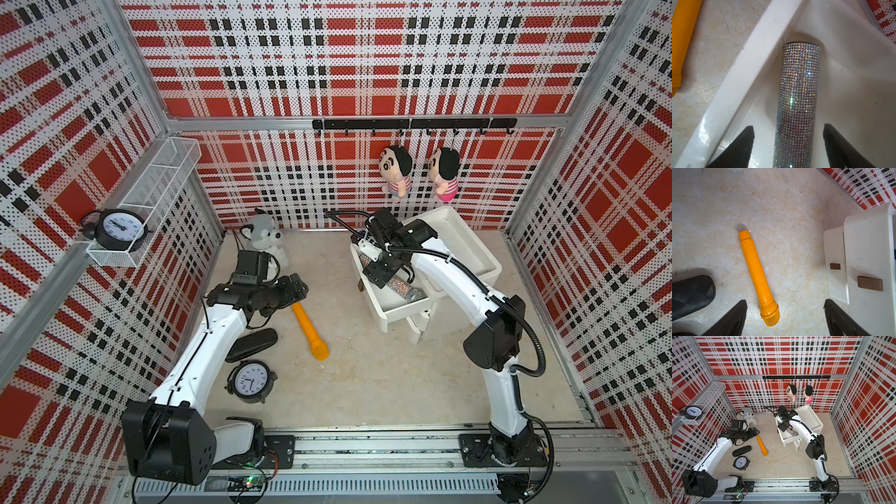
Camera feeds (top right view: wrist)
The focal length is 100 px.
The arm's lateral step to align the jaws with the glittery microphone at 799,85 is 1.0 cm right.
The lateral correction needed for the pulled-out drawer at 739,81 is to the left.
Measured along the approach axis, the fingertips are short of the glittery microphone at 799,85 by 1.9 cm.
